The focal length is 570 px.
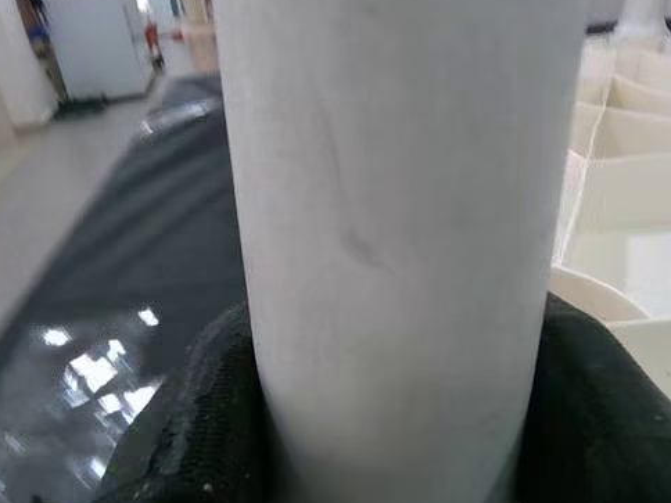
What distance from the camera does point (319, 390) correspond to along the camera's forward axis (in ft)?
0.207

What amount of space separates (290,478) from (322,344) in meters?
0.022

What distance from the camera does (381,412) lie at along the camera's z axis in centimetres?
6.2

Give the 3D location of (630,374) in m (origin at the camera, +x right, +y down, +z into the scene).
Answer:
(0.034, 0.014, 0.065)

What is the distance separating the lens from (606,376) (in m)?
0.064

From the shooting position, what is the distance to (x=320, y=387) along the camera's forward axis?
0.063 m

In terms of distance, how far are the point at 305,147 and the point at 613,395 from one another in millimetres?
43

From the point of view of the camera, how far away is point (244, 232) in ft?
0.211

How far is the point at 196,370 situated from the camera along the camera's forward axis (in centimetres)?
7.2

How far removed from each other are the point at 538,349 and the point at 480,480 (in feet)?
0.058

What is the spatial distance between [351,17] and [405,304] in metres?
0.028

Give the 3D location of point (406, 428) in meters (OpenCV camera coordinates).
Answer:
(0.008, 0.020, 0.063)

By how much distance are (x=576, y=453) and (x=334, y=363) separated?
0.029m

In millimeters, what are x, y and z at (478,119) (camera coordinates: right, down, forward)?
(14, -12, 53)

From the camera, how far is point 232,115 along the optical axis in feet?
0.200

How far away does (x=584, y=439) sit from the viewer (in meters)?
0.061

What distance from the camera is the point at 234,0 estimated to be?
0.056 meters
